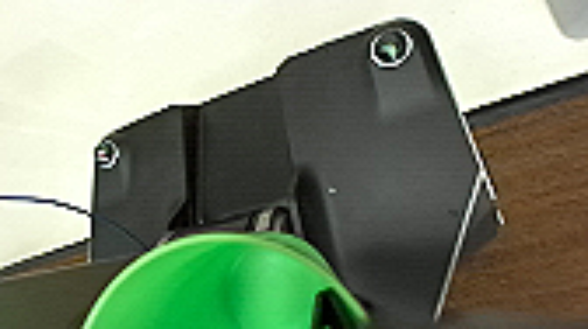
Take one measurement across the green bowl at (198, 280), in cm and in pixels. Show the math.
Actual size ≈ 9.5 cm
Endpoints: (110, 280), (337, 280)
Size in pixels = 337 - 110 = 227 px
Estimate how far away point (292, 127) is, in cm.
46.6
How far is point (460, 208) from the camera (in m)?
0.362
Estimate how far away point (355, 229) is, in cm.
39.7
